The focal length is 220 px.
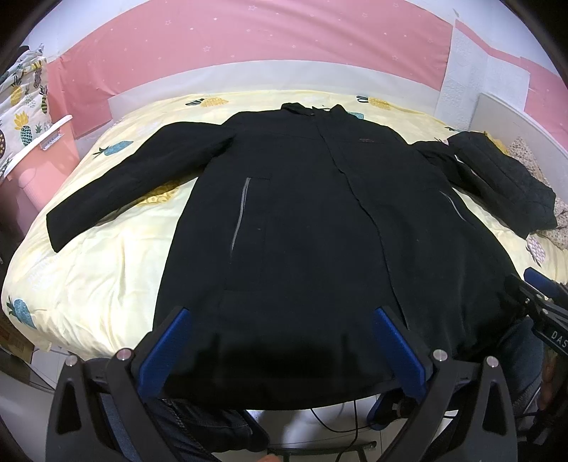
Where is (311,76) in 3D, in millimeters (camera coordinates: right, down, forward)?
(122, -691, 718)

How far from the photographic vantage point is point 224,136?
0.38 m

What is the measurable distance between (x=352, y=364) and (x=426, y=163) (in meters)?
0.44

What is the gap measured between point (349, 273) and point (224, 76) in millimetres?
914

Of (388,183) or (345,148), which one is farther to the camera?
(345,148)

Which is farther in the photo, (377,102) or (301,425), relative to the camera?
(377,102)

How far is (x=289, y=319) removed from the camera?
18.7 cm

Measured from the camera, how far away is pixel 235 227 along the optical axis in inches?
10.09

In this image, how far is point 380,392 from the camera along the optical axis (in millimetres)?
142

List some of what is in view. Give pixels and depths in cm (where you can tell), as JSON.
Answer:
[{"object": "long black coat", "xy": [312, 220], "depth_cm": 26.3}, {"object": "yellow pineapple-print sheet", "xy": [88, 284]}, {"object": "pink cabinet", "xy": [42, 160]}, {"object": "folded black quilted jacket", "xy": [504, 178]}]

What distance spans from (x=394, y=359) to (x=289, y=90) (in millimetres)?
969

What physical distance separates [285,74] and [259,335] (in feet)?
3.07

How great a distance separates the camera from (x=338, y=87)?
0.75 meters

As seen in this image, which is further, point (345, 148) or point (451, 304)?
point (345, 148)

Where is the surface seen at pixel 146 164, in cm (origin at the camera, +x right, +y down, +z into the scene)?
(-26.1, -15.0, 34.4)

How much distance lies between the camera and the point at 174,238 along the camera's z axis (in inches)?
9.60

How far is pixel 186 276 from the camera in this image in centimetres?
21.0

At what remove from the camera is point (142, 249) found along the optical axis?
0.26 metres
